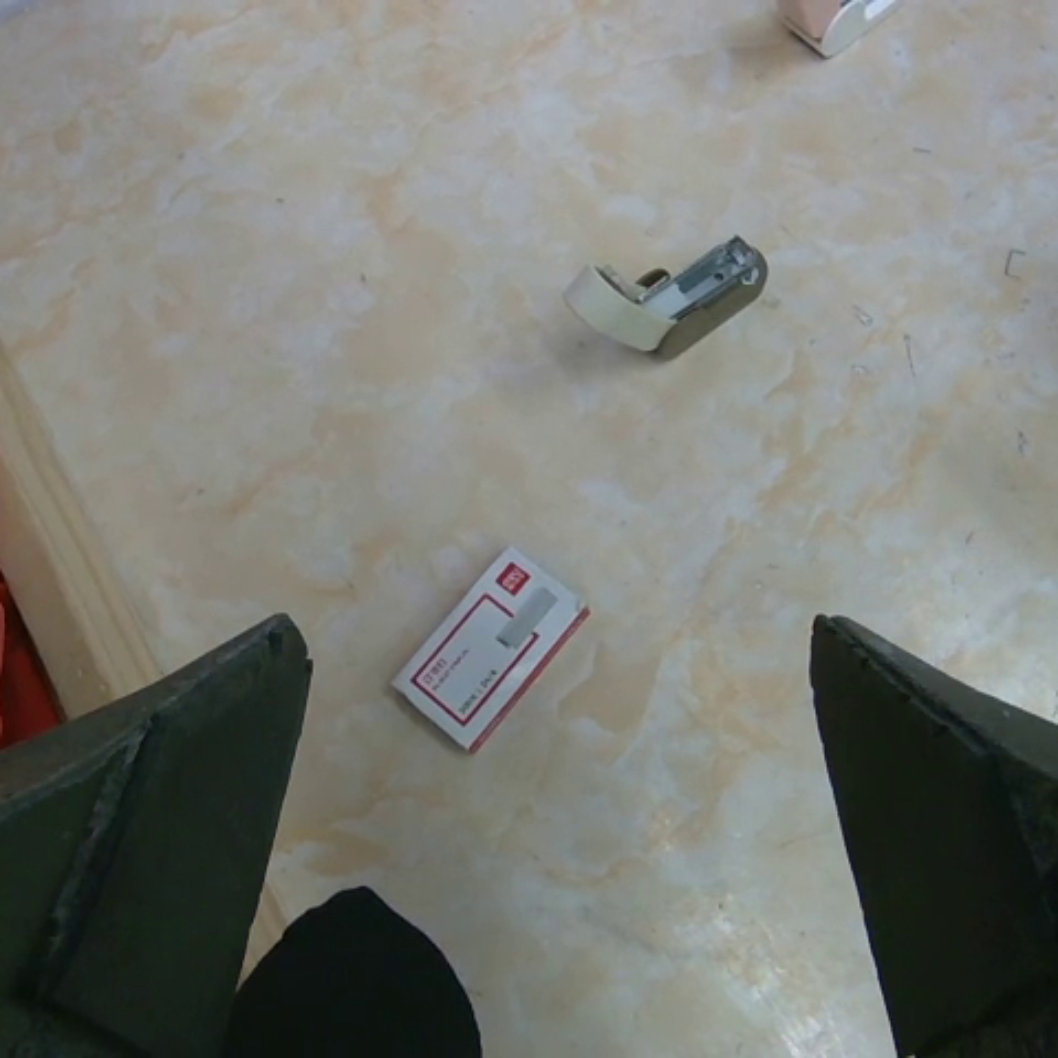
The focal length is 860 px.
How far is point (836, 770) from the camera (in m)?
0.135
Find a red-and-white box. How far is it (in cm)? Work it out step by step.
Position in the image: (514, 618)
Endpoints: (433, 716), (549, 578)
Span in the image = sqrt((549 - 433)**2 + (716 - 578)**2) = 180 px
Physical span ~ 6.5 cm
Distance from the camera = focal length * physical span / span in the image = 860 * 6.5 / 180 = 31.1 cm
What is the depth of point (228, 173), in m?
0.402
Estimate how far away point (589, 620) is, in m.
0.328
